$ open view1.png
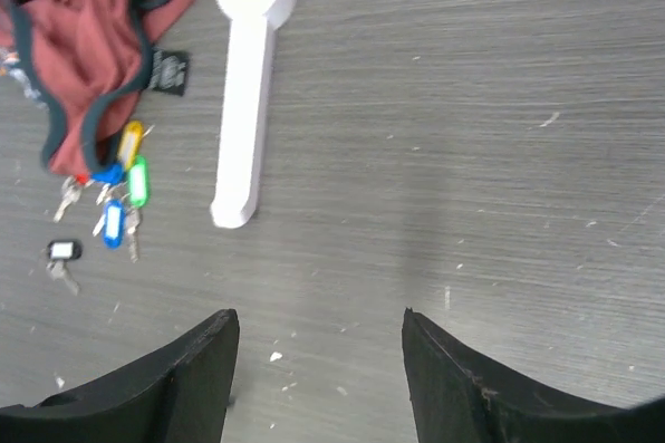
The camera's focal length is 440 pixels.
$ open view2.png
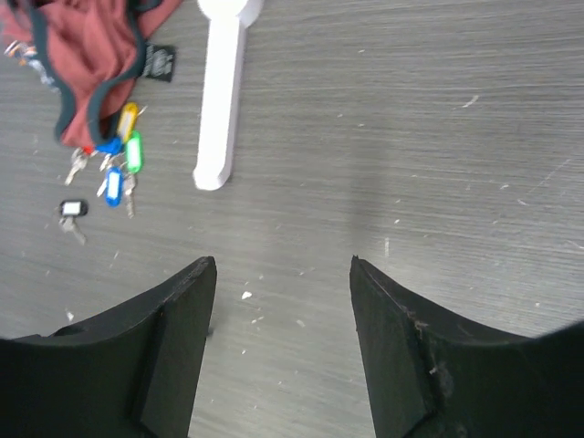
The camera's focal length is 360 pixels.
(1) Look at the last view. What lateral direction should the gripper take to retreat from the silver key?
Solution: right
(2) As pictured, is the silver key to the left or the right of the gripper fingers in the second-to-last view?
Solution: left
